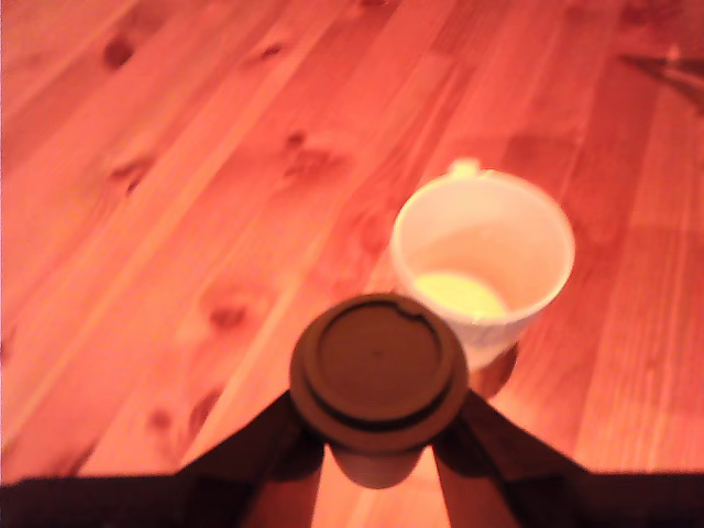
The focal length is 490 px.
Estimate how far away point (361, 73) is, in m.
0.41
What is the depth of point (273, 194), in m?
0.35
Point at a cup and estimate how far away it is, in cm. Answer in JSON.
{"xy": [482, 244], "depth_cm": 28.7}
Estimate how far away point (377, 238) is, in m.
0.33
